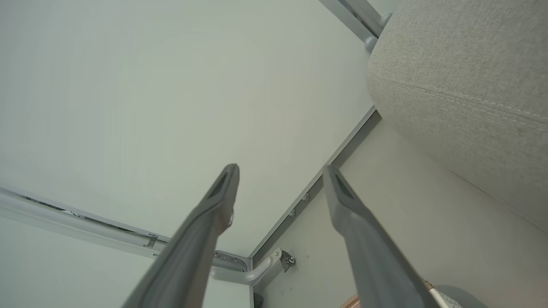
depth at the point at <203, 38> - 53.3 centimetres
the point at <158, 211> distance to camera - 75.9 centimetres
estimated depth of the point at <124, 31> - 50.0 centimetres
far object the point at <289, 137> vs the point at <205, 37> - The point at <289, 137>
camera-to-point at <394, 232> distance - 52.0 centimetres
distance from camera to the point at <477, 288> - 34.7 centimetres
